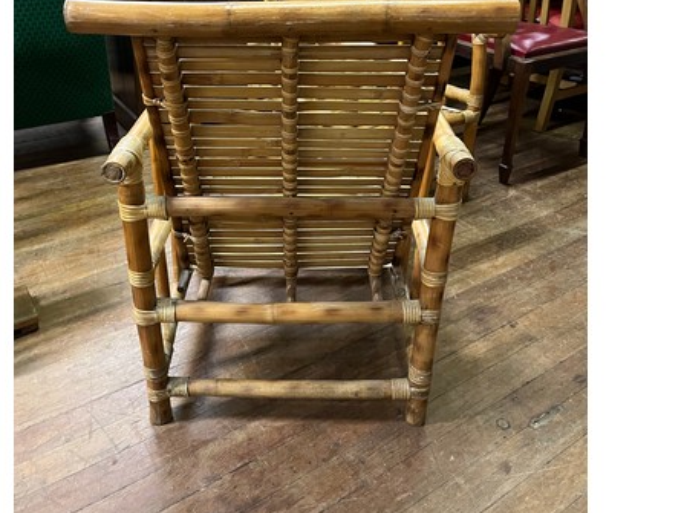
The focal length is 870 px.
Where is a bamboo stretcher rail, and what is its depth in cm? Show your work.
Pixel: (303, 207)
Edge pixels: (166, 207), (441, 210)
Apparent size = √((441 − 166)² + (210 − 207)²) = 275 px
True size ≈ 51.7 cm
Distance from the camera = focal length × true size ÷ apparent size = 870 × 51.7 ÷ 275 = 163.6 cm
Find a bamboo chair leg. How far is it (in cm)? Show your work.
Pixel: (430, 296)
Edge pixels: (412, 424), (458, 143)
Apparent size = √((458 − 412)² + (424 − 143)²) = 285 px
True size ≈ 53.3 cm
Distance from the camera = focal length × true size ÷ apparent size = 870 × 53.3 ÷ 285 = 162.7 cm
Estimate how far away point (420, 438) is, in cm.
171.7
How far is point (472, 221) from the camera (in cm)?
244.8
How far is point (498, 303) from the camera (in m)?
2.074
